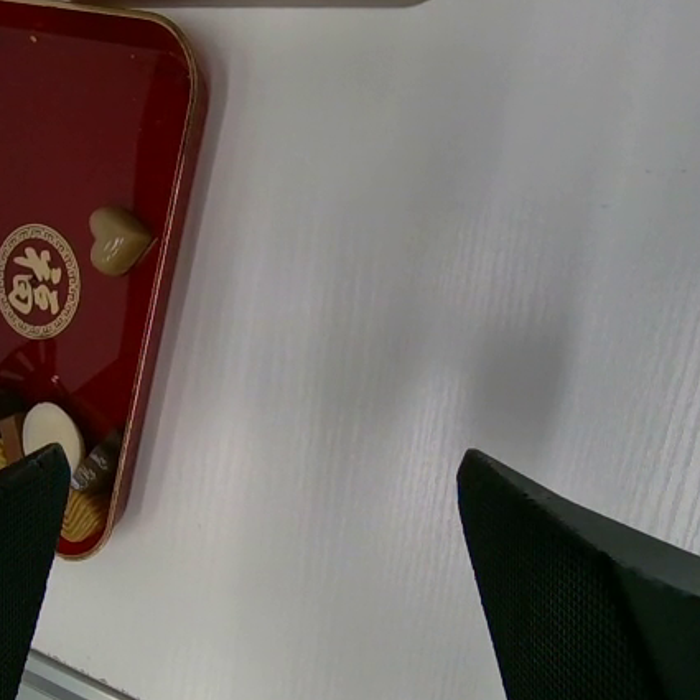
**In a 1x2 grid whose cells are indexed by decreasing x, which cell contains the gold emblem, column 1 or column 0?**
column 1

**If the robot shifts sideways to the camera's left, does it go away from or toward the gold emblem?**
toward

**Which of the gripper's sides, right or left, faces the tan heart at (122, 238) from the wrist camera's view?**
left

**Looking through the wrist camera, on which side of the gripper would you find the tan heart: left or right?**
left

